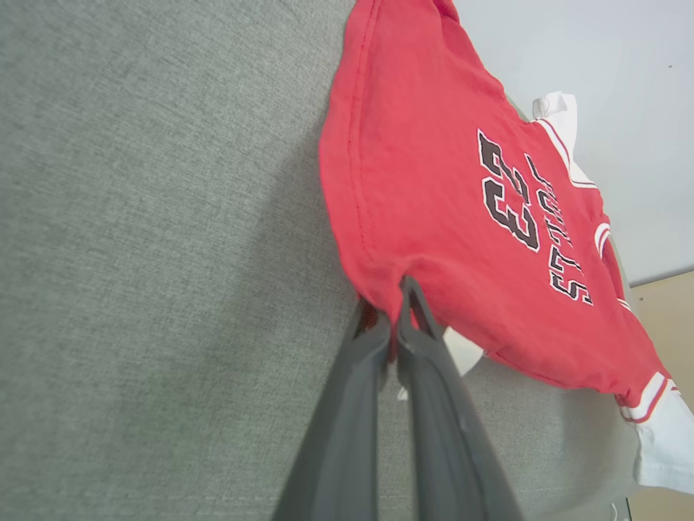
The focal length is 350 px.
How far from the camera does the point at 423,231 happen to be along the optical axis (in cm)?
18.6

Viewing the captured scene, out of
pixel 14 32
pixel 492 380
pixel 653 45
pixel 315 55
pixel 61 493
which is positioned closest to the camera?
pixel 61 493

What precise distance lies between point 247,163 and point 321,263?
53 mm

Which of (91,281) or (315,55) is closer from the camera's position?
(91,281)

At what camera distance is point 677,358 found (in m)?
1.03

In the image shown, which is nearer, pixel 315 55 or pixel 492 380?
pixel 315 55

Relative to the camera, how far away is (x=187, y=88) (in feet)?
0.48

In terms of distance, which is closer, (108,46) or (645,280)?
(108,46)

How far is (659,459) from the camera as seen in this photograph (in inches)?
9.88

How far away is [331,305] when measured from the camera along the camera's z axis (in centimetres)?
16.1

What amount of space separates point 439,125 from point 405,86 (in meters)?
0.04

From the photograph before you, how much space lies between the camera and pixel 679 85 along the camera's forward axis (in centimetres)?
60.1

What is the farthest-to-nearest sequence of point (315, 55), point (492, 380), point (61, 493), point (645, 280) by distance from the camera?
point (645, 280)
point (492, 380)
point (315, 55)
point (61, 493)

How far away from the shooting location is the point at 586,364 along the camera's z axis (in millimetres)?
237

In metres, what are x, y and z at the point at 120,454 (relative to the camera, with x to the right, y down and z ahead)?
(-0.068, 0.058, 0.105)

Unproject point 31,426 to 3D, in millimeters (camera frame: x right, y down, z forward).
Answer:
(-85, 45, 96)

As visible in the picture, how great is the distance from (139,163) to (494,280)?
7.67 inches

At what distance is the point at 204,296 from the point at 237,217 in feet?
0.11

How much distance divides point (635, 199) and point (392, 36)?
96.1 centimetres

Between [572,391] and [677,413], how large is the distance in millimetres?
90

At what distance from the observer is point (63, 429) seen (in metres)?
0.10

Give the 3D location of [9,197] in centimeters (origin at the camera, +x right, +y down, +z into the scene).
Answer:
(-9.8, -1.8, 10.6)

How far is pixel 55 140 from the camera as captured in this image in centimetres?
11.7
